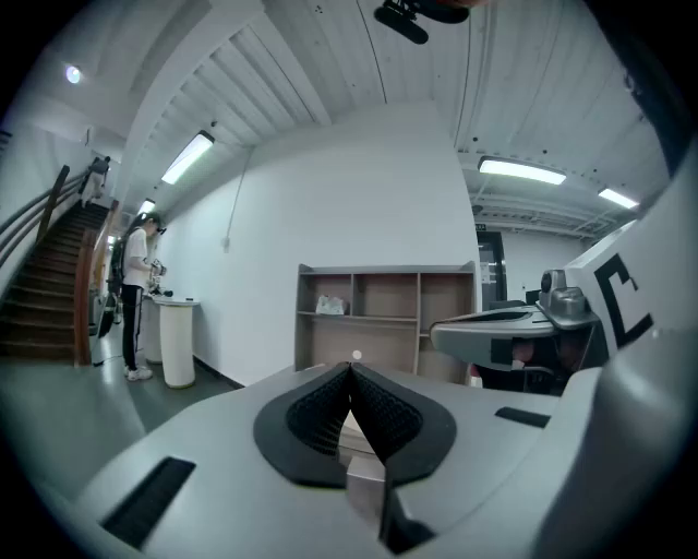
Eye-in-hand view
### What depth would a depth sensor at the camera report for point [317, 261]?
103 cm

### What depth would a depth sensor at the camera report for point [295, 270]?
107 cm

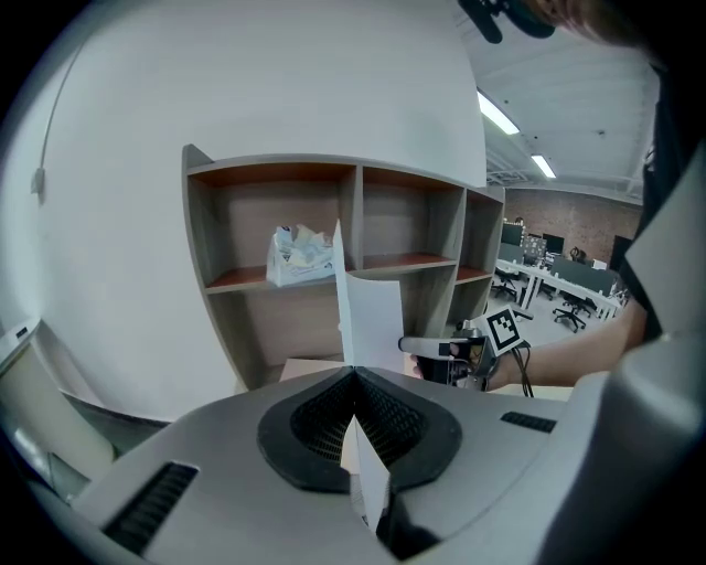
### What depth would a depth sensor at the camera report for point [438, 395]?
6 cm

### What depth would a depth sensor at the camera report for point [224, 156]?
28 cm

